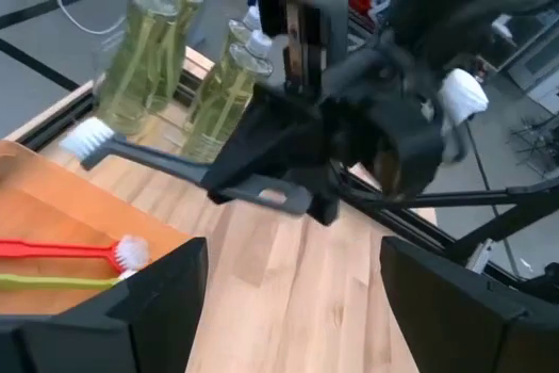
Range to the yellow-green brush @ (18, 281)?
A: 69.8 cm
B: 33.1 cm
B
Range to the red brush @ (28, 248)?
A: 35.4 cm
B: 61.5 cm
A
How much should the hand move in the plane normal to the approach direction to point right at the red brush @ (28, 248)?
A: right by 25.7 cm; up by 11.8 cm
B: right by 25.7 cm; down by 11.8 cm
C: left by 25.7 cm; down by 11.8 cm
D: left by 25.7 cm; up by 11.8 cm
C
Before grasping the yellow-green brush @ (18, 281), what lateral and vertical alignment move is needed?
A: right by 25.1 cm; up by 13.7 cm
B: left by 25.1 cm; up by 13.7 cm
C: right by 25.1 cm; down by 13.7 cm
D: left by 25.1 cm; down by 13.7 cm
D
